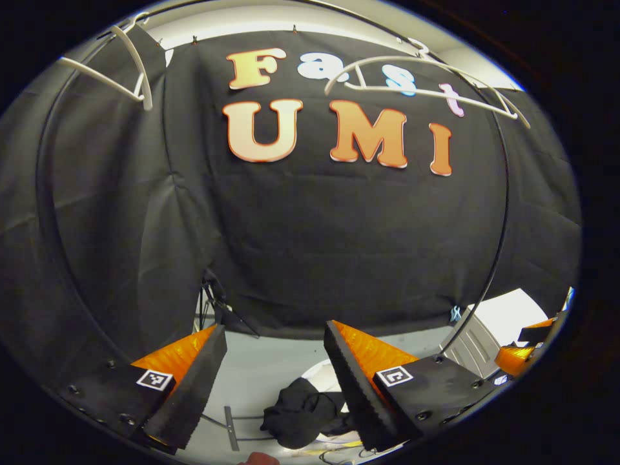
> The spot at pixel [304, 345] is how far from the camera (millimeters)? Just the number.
1009
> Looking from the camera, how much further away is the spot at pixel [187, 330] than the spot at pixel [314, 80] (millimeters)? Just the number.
104
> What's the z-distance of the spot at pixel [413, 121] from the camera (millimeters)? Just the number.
709
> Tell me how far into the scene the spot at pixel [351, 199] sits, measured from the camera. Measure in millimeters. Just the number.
815
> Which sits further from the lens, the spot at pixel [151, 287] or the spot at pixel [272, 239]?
spot at pixel [272, 239]
